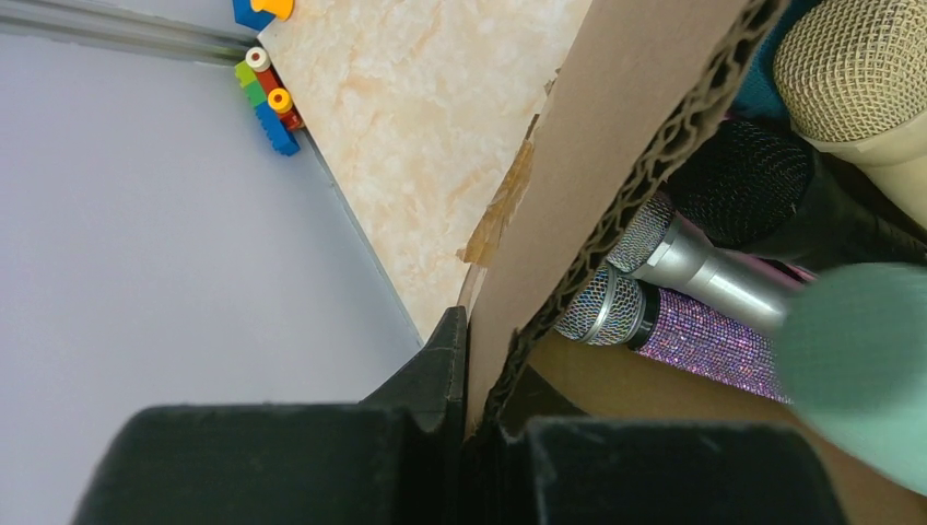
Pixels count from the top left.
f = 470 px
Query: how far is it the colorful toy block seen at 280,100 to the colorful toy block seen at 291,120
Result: 0.027 meters.
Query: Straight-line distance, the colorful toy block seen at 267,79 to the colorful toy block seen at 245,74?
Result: 0.033 meters.
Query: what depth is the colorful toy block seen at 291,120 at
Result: 0.584 meters.
